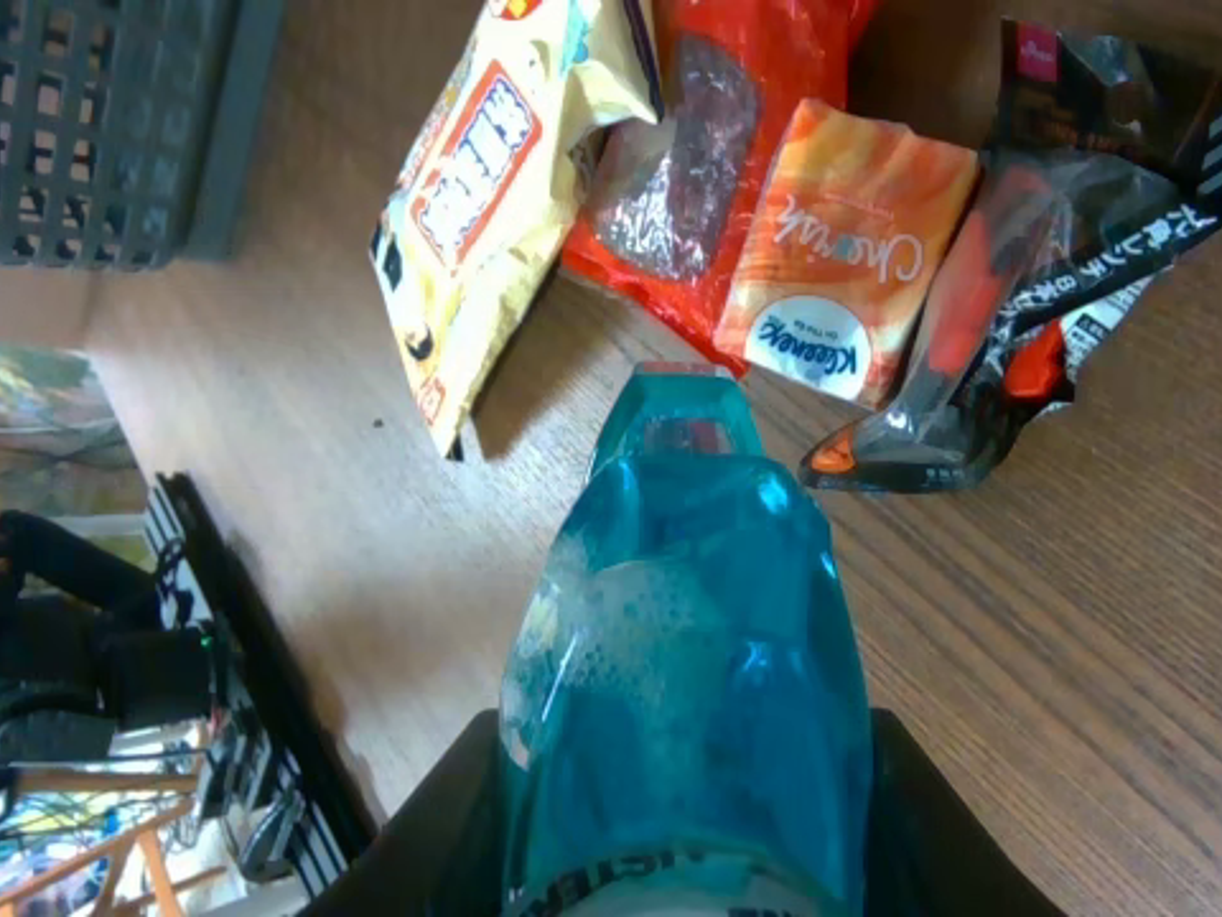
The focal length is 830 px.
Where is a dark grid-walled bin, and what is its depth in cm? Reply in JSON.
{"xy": [42, 98], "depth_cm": 48.6}
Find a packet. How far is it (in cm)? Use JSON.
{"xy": [869, 187], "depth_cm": 22.4}
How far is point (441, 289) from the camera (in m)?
0.366
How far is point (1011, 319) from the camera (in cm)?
20.8
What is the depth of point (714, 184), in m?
0.261
